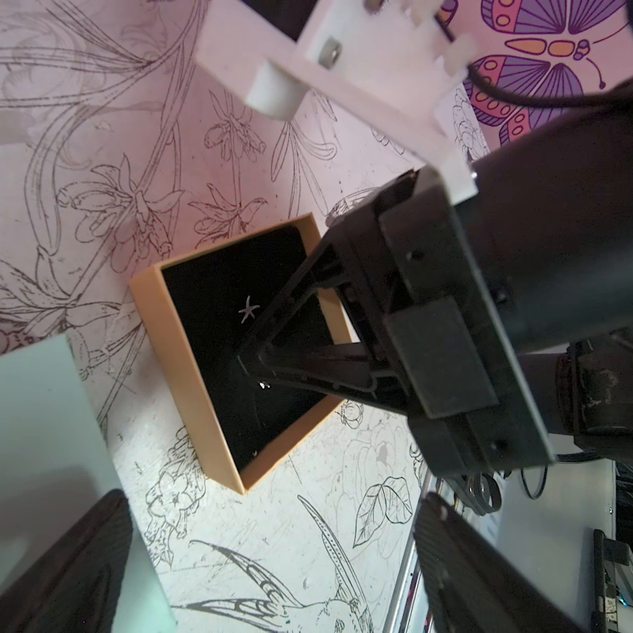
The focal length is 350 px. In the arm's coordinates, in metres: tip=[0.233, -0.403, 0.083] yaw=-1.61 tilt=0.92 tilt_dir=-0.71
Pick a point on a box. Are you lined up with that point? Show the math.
Box: pixel (203, 293)
Where the gripper would land if lowered vertically: (167, 467)
Offset right in the picture ≈ 0.000 m
Offset up in the picture ≈ 0.066 m
Picture right, in the arm's axes = (cos(yaw), sin(yaw)) = (cos(-1.61), sin(-1.61)) = (-0.039, -0.999)
Picture up, in the arm's axes = (-sin(yaw), cos(yaw)) = (0.999, -0.039)
Move = offset right × picture right + offset up × picture up = 0.000 × (-0.039, -0.999) + 0.066 × (0.999, -0.039) = (0.066, -0.003) m
Target = tip + move = (0.233, -0.403) + (0.066, -0.003) = (0.299, -0.406) m
Distance to move = √(0.066² + (-0.003)²) = 0.066 m
Lined up (within 0.02 m)? 0.066 ≥ 0.02, so no
